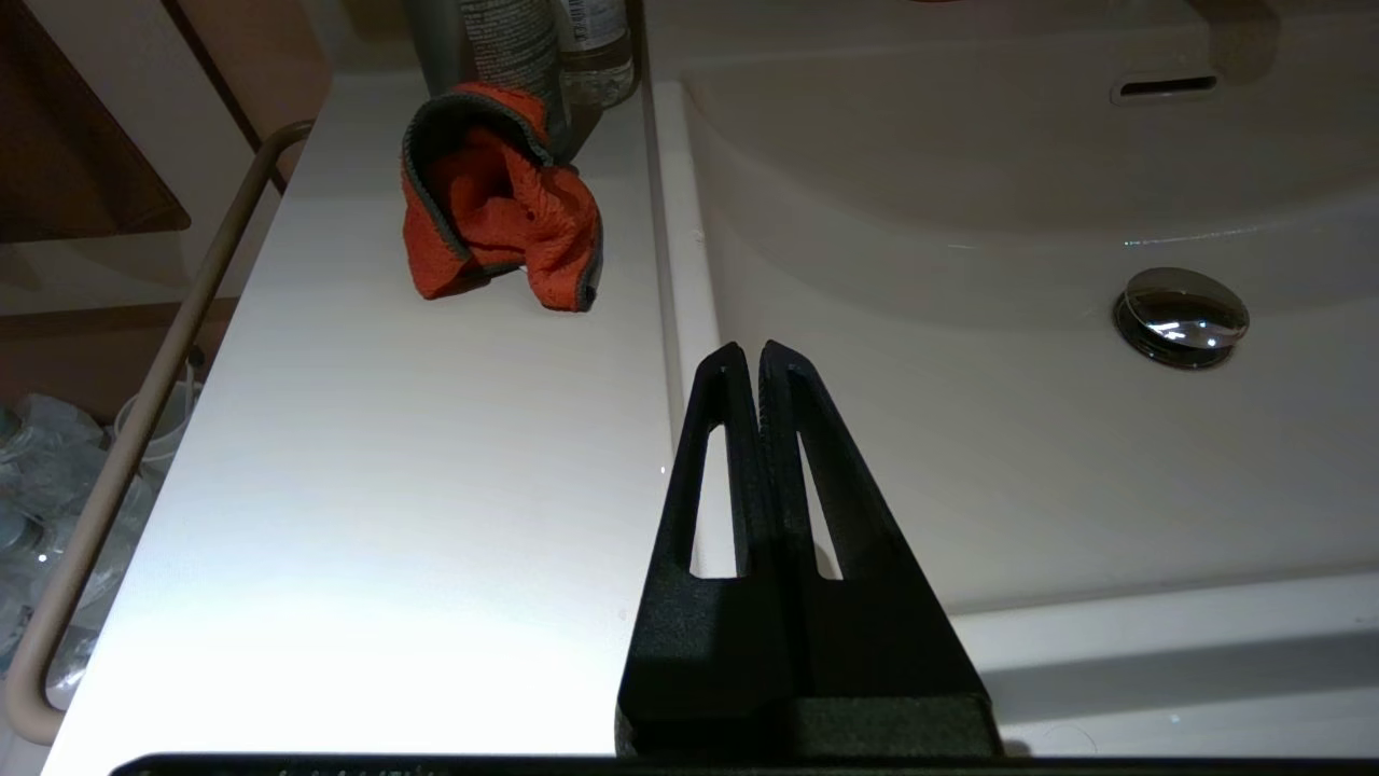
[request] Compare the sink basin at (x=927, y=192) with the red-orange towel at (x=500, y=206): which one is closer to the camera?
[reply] red-orange towel
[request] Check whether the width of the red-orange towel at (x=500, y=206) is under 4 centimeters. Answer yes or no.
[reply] no
